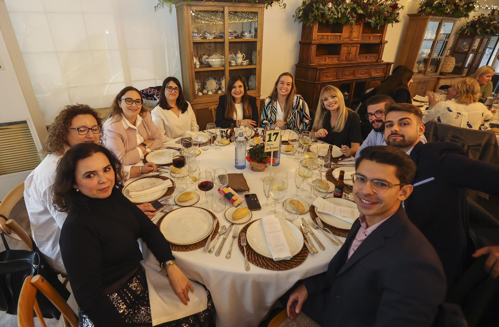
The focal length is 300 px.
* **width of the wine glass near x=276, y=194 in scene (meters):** 0.07
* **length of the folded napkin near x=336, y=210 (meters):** 0.21
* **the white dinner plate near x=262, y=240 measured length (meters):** 0.23
